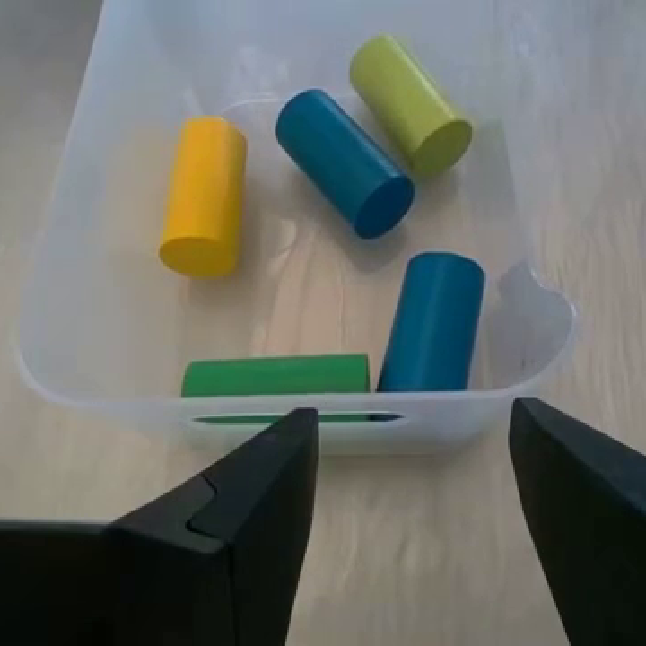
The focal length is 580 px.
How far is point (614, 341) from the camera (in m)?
0.216
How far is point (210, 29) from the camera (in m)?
0.284
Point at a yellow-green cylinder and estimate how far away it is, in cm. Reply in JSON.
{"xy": [426, 124], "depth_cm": 22.5}
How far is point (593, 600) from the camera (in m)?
0.076
